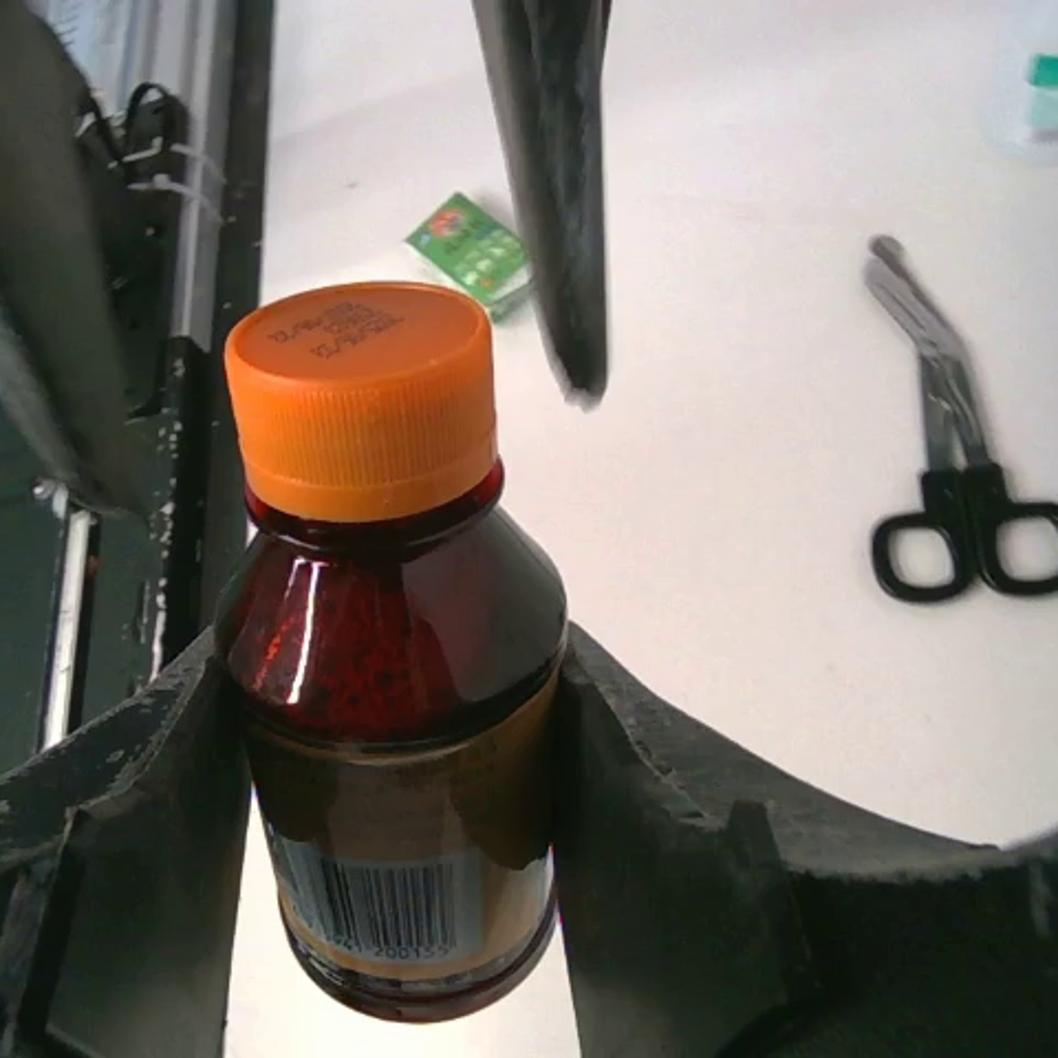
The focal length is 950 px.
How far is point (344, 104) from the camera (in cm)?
49.2
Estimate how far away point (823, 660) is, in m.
0.320
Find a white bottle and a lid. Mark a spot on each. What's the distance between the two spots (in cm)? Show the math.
White bottle: at (1056, 126), depth ≈ 33.0 cm
Lid: at (355, 362), depth ≈ 9.5 cm
Difference in the image plane ≈ 26.4 cm
Depth difference = 33.0 − 9.5 = 23.5 cm
Distance = √(difference in the image plane² + depth difference²) = √(26.4² + 23.5²) = 35.3 cm
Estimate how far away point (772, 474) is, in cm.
34.7
